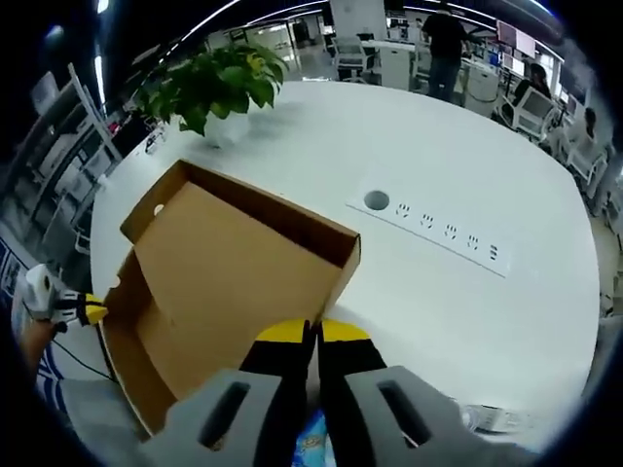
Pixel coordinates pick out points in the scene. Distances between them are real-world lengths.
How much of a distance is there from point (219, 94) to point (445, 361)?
0.622 meters

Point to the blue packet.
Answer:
(311, 443)

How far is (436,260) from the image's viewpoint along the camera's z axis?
9.46 inches

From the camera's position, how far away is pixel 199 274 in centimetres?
18.4

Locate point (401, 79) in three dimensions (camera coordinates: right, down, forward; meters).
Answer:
(1.172, -1.980, 1.964)

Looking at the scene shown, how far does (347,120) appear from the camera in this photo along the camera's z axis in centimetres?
48.1

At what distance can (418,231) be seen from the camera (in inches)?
10.64

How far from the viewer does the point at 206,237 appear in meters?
0.206

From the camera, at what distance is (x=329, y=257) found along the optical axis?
0.161 m

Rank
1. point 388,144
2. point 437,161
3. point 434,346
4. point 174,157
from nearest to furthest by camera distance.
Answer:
point 434,346 < point 437,161 < point 388,144 < point 174,157

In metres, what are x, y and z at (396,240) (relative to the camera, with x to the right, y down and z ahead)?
(0.118, 0.015, 0.269)

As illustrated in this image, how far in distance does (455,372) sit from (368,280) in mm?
171

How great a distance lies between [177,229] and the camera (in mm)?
227

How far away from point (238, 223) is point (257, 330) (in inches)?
4.35

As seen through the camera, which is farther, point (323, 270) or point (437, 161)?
point (437, 161)

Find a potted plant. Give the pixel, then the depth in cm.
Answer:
[219, 88], 34.7 cm

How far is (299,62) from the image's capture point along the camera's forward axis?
3.736 metres

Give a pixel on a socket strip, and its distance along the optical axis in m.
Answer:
(438, 229), 0.265 m

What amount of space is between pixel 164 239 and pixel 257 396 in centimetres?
25.5

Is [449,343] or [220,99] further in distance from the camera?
[220,99]
